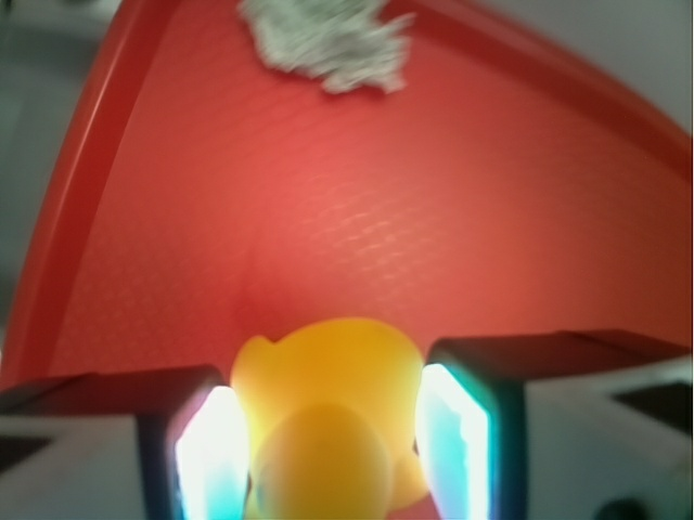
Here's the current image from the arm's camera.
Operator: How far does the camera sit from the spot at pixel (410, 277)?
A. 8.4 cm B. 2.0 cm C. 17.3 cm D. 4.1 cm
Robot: C
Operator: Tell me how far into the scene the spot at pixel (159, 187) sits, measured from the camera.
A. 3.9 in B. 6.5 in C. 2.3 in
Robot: B
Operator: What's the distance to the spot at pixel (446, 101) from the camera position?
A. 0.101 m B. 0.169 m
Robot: B
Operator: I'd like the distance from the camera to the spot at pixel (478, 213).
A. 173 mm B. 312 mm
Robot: A
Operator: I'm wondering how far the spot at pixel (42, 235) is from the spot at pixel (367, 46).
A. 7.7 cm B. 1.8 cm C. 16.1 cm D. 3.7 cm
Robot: C
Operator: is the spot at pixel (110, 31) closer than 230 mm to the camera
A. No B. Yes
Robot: B
